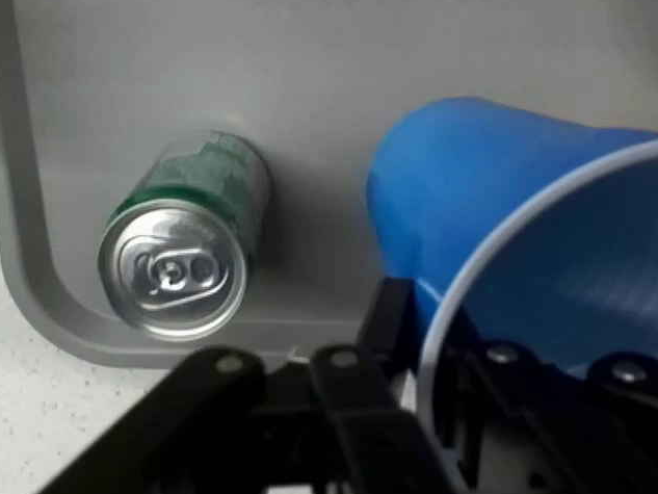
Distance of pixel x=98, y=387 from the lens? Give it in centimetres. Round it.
41
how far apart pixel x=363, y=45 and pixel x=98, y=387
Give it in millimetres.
230
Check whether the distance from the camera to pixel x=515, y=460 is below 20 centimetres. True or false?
true
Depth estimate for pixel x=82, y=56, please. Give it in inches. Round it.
13
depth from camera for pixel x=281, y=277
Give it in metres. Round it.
0.38
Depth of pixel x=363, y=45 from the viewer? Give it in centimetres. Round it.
34
